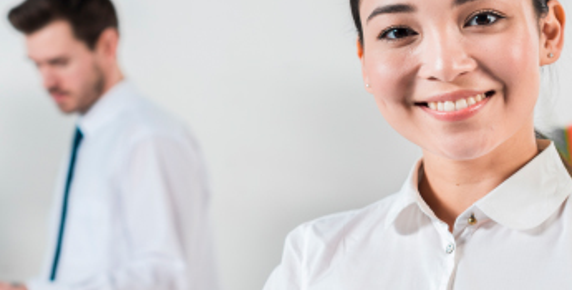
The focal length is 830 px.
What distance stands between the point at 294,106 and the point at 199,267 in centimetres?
55

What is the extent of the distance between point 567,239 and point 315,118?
65.2 inches

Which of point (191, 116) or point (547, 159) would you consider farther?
point (191, 116)

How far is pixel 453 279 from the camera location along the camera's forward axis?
853 mm

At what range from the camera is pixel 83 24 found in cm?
244

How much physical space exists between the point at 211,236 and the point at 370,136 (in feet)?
1.80

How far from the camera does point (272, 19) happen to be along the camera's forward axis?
248 centimetres

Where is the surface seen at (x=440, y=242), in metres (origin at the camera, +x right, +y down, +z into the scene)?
(0.16, 0.10, 0.89)

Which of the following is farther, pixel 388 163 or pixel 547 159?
pixel 388 163

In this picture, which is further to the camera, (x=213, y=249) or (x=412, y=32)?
(x=213, y=249)

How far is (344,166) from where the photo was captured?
2.45 meters

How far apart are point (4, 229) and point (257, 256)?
74 centimetres

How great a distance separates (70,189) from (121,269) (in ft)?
0.96

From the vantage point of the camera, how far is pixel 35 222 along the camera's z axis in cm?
236

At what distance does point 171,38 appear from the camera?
8.05 ft

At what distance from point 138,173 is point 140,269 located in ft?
0.87

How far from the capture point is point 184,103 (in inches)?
95.8

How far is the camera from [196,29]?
2.47m

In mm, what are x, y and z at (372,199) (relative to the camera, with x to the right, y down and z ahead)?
(251, 161, 2437)

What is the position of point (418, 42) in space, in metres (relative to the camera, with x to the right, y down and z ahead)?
(0.13, -0.10, 0.82)

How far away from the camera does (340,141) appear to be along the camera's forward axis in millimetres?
2458
